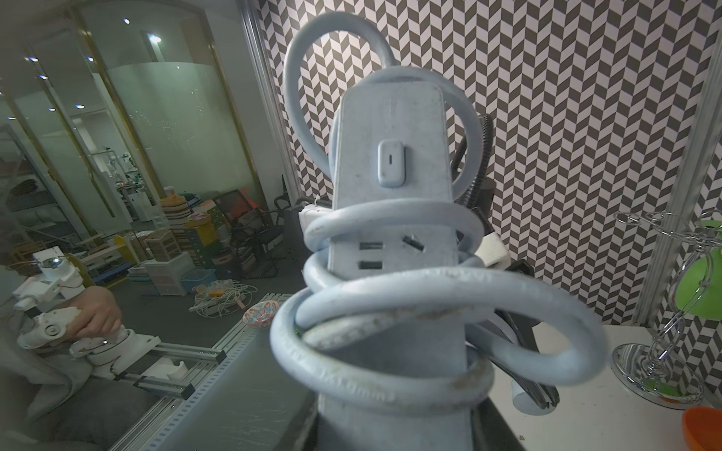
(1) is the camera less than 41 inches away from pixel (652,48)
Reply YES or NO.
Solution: YES.
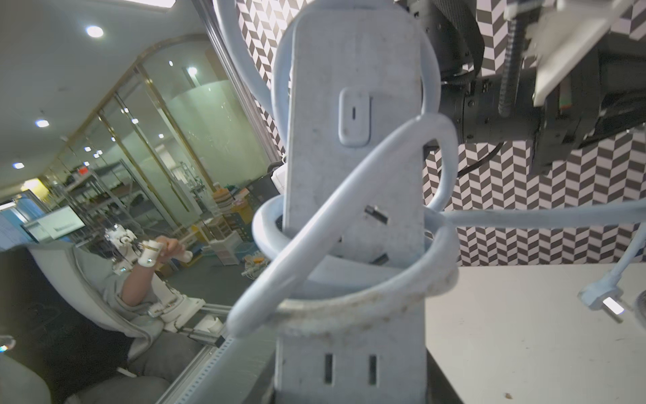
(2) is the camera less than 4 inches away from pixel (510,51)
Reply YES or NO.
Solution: NO.
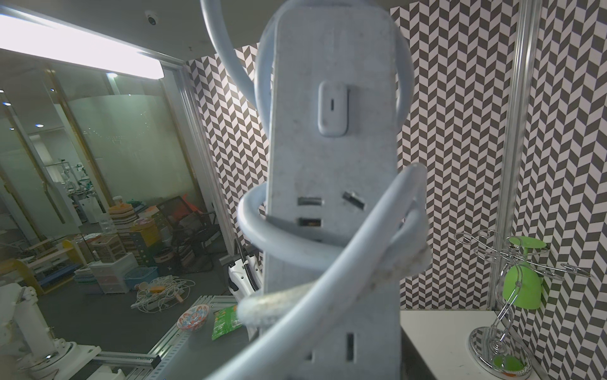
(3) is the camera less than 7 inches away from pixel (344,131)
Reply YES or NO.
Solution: YES.
